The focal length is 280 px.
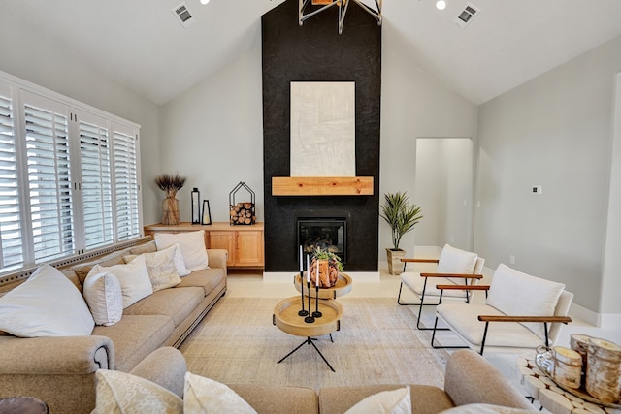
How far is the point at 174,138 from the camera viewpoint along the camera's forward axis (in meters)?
5.33

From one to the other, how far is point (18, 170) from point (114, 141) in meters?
1.41

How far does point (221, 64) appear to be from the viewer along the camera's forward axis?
5.15 m

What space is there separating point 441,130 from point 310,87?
2.70 metres

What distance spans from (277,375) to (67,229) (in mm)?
2602

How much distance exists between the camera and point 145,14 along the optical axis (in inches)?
126

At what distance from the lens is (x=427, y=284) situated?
3223mm

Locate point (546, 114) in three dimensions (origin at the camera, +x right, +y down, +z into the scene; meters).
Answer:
(3.14, -1.23, 3.76)

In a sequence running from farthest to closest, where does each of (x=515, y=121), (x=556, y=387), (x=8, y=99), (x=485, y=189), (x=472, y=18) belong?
(x=485, y=189) → (x=515, y=121) → (x=472, y=18) → (x=8, y=99) → (x=556, y=387)

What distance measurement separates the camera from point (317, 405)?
1379mm

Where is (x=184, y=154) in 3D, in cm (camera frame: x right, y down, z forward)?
(-238, -99, 536)

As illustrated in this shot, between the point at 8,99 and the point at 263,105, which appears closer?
the point at 8,99

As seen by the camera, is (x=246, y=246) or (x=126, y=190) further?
(x=246, y=246)

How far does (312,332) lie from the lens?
2.18 metres

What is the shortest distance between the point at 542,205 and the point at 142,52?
572 cm

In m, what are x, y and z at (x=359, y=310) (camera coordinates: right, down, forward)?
(0.62, 1.31, 3.57)

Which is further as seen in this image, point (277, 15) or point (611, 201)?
point (277, 15)

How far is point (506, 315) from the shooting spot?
2.22 m

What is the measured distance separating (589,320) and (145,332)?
4489 millimetres

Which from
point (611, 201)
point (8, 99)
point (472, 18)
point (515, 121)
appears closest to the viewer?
point (8, 99)

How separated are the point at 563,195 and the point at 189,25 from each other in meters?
5.23

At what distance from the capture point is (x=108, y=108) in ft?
12.5

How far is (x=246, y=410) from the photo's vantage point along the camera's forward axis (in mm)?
939
